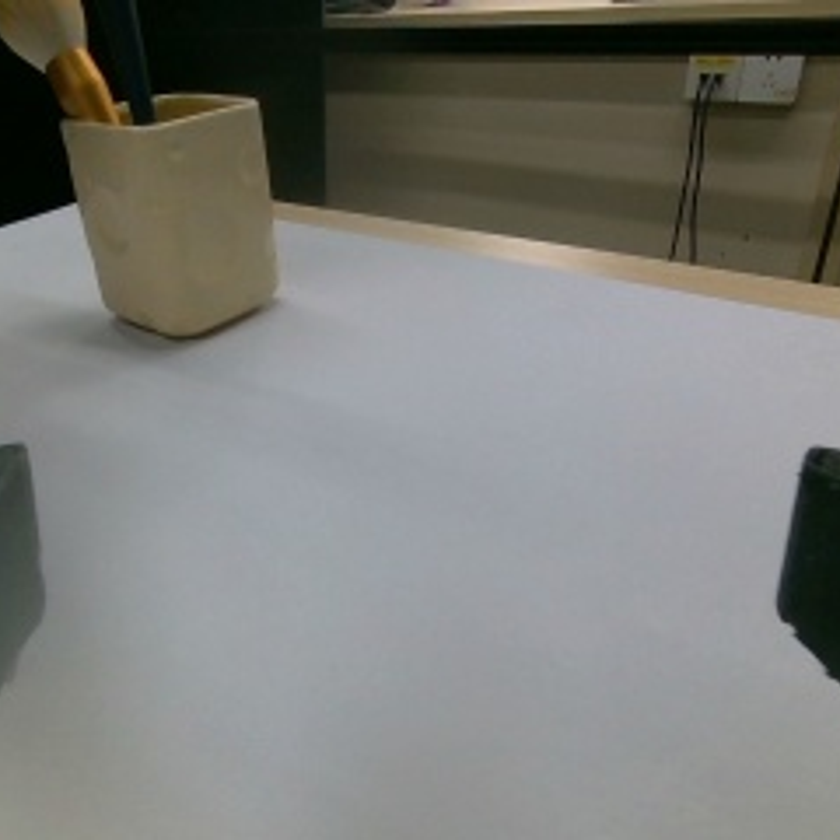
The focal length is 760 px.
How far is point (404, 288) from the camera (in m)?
0.44
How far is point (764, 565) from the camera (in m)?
0.23
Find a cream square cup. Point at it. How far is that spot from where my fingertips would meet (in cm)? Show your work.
Where the fingertips would meet: pixel (397, 463), depth ≈ 11.2 cm
Cream square cup: pixel (166, 176), depth ≈ 35.0 cm
Forward = object depth − fingertip depth = 35.0 − 11.2 = 23.8 cm
Right of the fingertips ≈ -8.8 cm
Down from the fingertips ≈ -11.8 cm
Total distance = √(forward² + right² + down²) = √(23.8² + (-8.8)² + (-11.8)²) = 28.0 cm
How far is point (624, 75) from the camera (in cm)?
134.2
